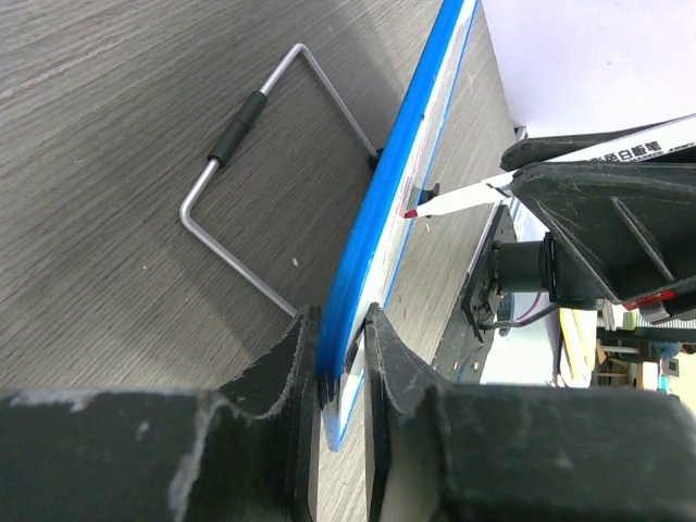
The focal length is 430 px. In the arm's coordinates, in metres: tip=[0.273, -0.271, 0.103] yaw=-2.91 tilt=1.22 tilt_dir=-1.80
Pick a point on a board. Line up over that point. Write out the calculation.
Board: at (368, 266)
Where the gripper would land: (191, 314)
Offset right in the image ≈ -0.027 m, ignoring height (the point only appears right of the landing spot because of the viewpoint)
Offset up in the image ≈ 0.012 m
Image right, in the arm's axes = (cos(yaw), sin(yaw)) = (cos(-2.91), sin(-2.91)) = (-0.973, -0.230)
Image up, in the arm's axes = (-sin(yaw), cos(yaw)) = (0.230, -0.973)
Move = offset right · image right + offset up · image up = -0.027 · (-0.973, -0.230) + 0.012 · (0.230, -0.973) = (0.029, -0.005) m
Goal = tip + move = (0.273, -0.271) + (0.029, -0.005) = (0.302, -0.276) m
Length of the move = √(0.029² + (-0.005)²) = 0.029 m
Lined up before the move (within 0.02 m)? 0.029 ≥ 0.02, so no
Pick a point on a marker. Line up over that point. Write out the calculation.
Marker: at (672, 136)
Where the gripper would land: (191, 314)
Offset right in the image ≈ 0.070 m
Offset up in the image ≈ 0.064 m
Image right, in the arm's axes = (cos(yaw), sin(yaw)) = (cos(-2.91), sin(-2.91)) = (-0.973, -0.230)
Image up, in the arm's axes = (-sin(yaw), cos(yaw)) = (0.230, -0.973)
Move = offset right · image right + offset up · image up = 0.070 · (-0.973, -0.230) + 0.064 · (0.230, -0.973) = (-0.053, -0.078) m
Goal = tip + move = (0.273, -0.271) + (-0.053, -0.078) = (0.220, -0.349) m
Length of the move = √((-0.053)² + (-0.078)²) = 0.094 m
Lined up before the move (within 0.02 m)? 0.094 ≥ 0.02, so no
